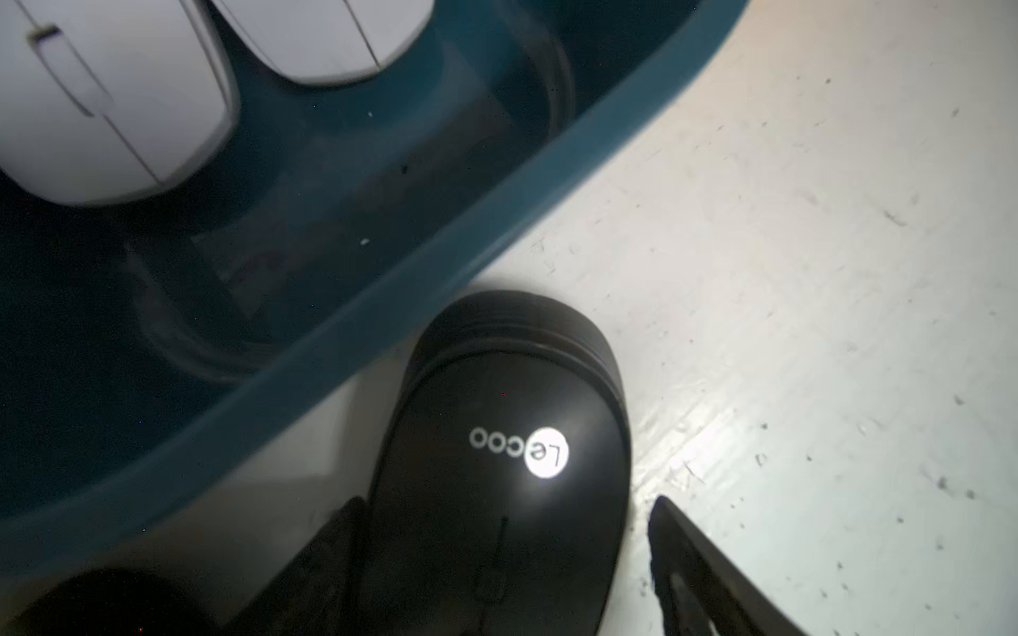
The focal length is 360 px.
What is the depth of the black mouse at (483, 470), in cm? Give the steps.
Physical size ≈ 5.4 cm
Endpoints: (379, 453), (630, 495)
Apparent size = √((630 - 379)² + (495 - 453)²) = 254 px
Distance from the camera = focal length × physical size / apparent size = 360 × 5.4 / 254 = 7.7 cm
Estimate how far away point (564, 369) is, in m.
0.076
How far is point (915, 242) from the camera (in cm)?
12.0
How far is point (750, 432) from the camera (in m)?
0.109
